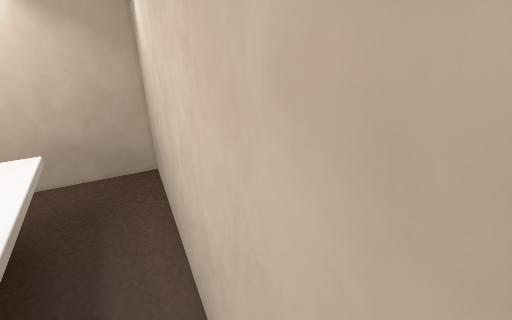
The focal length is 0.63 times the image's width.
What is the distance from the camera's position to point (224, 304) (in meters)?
1.475

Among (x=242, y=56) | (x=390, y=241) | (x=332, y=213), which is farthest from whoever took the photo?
(x=242, y=56)

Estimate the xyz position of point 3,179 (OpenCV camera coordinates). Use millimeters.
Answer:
(-1926, 149, 2482)

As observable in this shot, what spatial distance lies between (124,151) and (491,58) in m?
4.148

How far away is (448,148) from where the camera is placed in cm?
28.0

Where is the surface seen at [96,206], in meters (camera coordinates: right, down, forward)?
(-1.702, 0.496, 3.472)

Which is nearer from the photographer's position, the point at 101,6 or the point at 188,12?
the point at 188,12

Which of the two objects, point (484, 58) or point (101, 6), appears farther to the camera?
point (101, 6)

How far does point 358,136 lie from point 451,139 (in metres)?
0.121

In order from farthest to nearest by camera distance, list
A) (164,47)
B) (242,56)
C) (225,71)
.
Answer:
1. (164,47)
2. (225,71)
3. (242,56)

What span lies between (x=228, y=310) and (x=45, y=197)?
3.185 metres

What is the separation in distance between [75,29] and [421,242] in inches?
151.38

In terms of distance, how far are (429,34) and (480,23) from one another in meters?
0.043

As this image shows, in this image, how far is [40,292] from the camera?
2.443 metres

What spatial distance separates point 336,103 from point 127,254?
9.223ft

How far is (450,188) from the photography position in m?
0.286

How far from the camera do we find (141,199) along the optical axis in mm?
3579

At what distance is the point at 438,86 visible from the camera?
0.278 meters

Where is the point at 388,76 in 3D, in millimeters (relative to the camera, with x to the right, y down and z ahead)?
(133, -84, 328)

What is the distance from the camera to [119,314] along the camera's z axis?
225.6 centimetres

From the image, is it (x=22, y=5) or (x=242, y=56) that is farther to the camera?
(x=22, y=5)

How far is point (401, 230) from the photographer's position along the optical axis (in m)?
0.351

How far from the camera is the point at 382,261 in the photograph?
39.0cm
